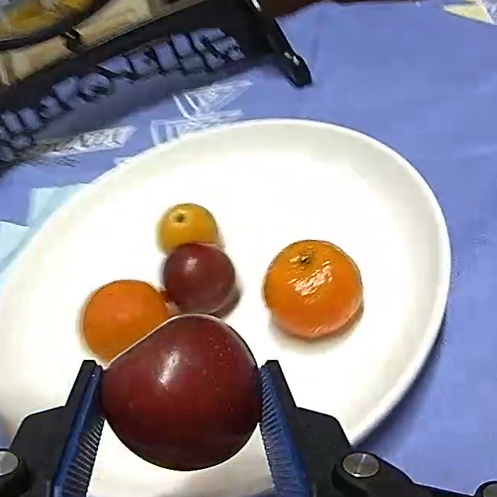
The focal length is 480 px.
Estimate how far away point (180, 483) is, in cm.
18.1
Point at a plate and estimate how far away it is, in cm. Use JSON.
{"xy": [276, 184], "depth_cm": 30.2}
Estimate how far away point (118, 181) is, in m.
0.340
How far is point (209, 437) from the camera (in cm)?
10.2
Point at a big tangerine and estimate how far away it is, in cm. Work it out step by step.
Position in the image: (311, 289)
Edges: (289, 244), (335, 332)
Span in pixels = √((335 − 289)² + (332 − 244)²) = 99 px
Physical span ≈ 4.5 cm
Depth = focal length × physical span ÷ span in pixels = 480 × 4.5 ÷ 99 = 21.8 cm
